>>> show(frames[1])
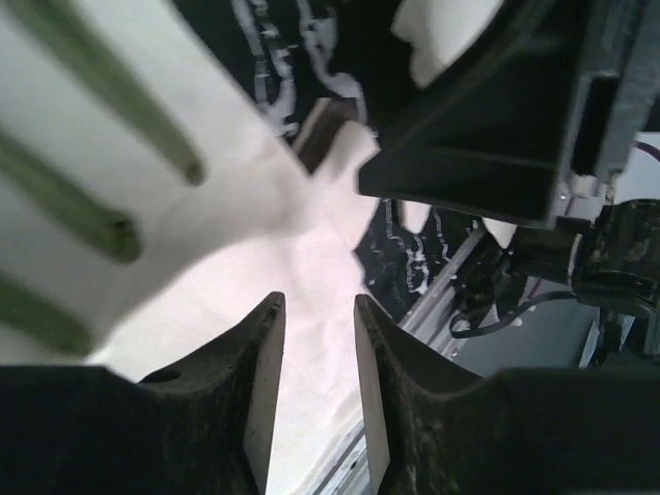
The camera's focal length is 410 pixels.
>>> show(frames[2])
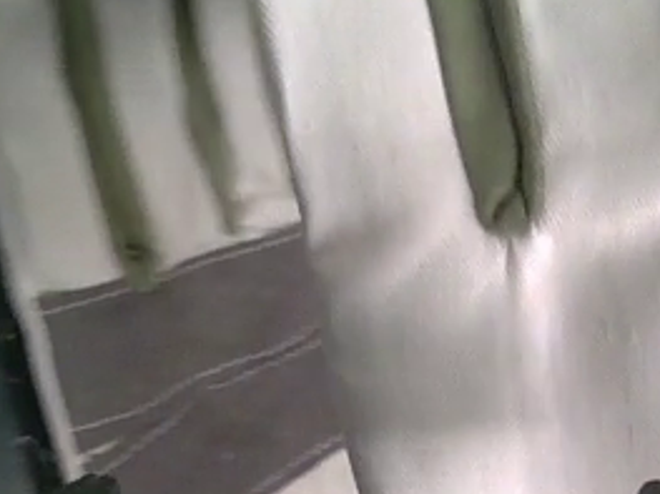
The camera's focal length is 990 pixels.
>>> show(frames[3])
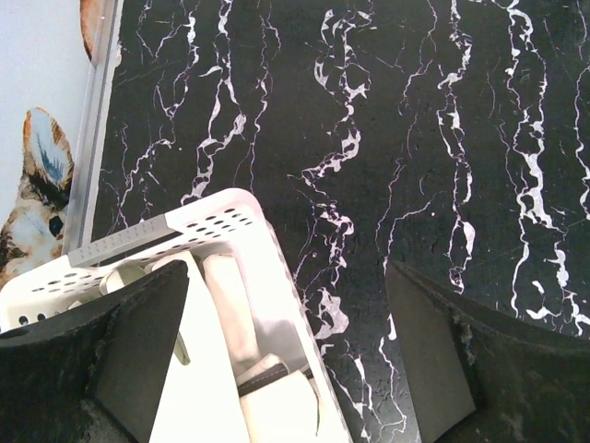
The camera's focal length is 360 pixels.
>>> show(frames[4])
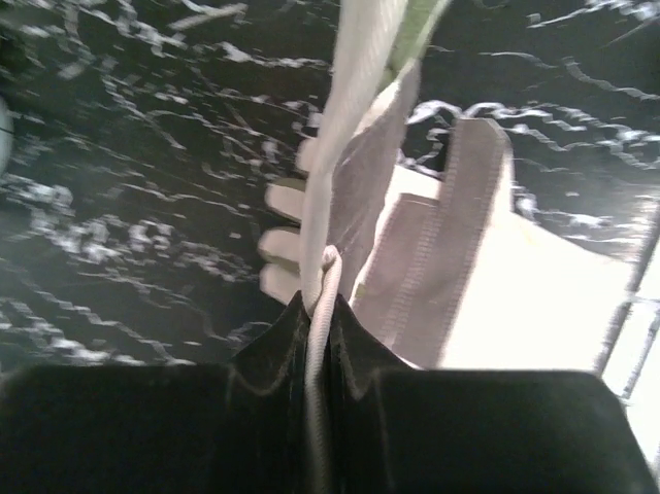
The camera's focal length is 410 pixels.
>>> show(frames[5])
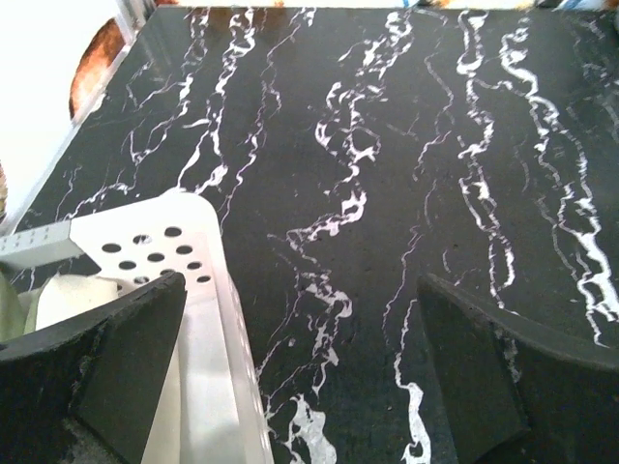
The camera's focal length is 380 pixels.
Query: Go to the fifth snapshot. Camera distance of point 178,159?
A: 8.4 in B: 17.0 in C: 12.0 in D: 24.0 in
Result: C
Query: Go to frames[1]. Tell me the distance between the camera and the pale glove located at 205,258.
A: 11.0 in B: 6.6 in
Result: B
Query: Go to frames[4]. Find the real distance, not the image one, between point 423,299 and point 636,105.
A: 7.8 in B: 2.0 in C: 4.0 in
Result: A
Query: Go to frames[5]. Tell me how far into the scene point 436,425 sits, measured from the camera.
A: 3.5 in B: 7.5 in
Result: B
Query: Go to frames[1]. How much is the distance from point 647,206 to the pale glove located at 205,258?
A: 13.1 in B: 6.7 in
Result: A
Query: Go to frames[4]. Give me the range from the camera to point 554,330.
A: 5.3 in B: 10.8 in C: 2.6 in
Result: B
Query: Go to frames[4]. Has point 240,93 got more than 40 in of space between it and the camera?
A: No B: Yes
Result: A
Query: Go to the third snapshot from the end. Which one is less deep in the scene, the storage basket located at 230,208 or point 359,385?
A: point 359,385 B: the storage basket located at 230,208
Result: B
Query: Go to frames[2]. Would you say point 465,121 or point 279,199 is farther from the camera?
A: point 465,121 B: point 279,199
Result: B
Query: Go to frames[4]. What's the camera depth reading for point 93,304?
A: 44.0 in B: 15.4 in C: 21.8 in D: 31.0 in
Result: B
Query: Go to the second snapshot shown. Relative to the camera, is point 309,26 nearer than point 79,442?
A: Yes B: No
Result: A
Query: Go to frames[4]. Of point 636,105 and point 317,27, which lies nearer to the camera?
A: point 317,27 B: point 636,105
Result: B
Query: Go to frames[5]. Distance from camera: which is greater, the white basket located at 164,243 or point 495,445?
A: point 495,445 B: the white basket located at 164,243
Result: B
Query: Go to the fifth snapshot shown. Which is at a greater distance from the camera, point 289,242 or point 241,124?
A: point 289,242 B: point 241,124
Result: B
